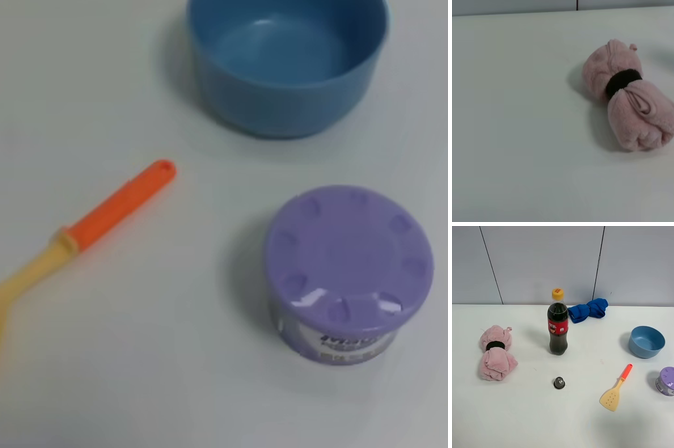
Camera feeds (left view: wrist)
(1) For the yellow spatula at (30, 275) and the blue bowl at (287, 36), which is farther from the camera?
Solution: The blue bowl
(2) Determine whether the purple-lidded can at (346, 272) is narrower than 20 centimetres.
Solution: Yes
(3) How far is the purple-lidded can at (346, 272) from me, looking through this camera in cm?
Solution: 35.1 centimetres
